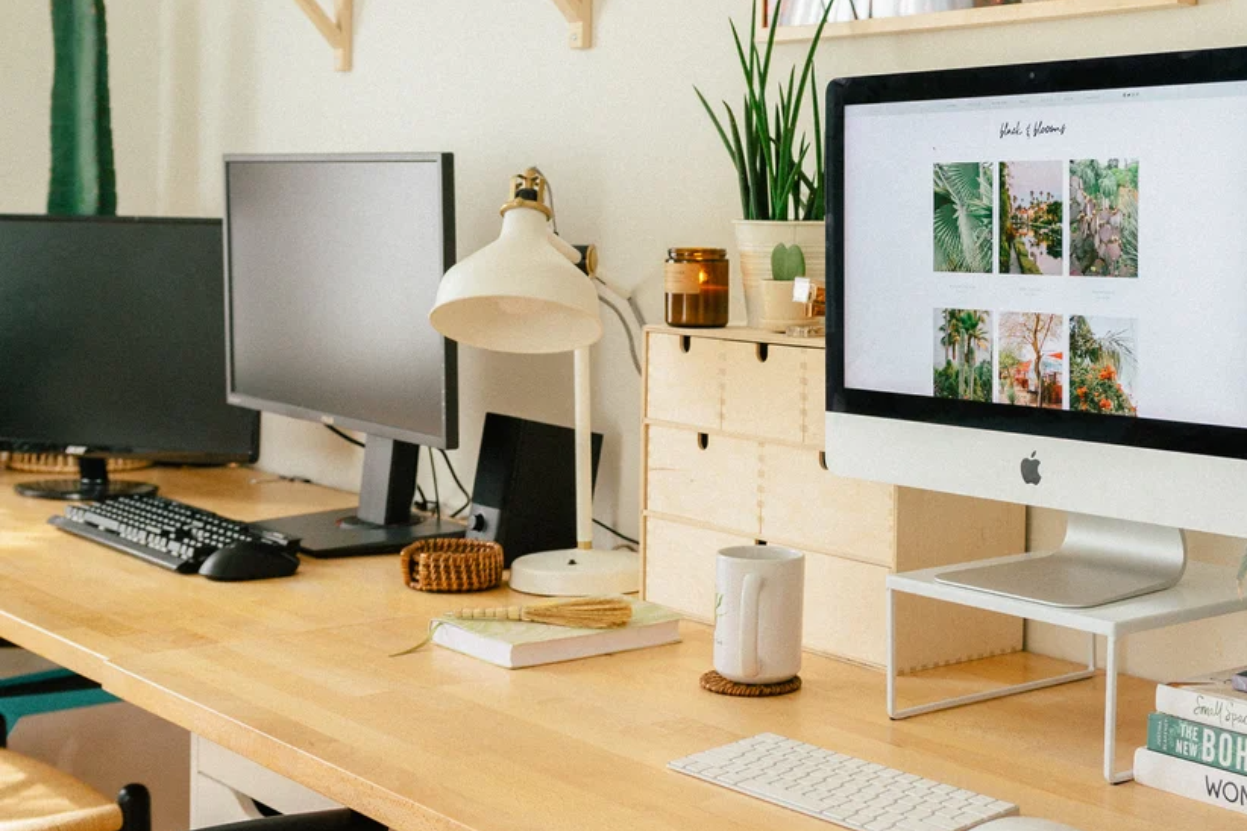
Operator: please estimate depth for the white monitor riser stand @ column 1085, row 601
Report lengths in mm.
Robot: 1993 mm
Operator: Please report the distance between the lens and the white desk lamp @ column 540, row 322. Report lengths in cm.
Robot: 262.3 cm
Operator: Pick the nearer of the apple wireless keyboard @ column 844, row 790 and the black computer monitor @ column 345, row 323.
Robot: the apple wireless keyboard
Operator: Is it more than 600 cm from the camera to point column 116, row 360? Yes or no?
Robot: no
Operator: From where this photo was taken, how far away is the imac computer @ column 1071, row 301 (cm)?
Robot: 202.6 cm
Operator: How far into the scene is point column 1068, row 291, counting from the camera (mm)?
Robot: 2027 mm
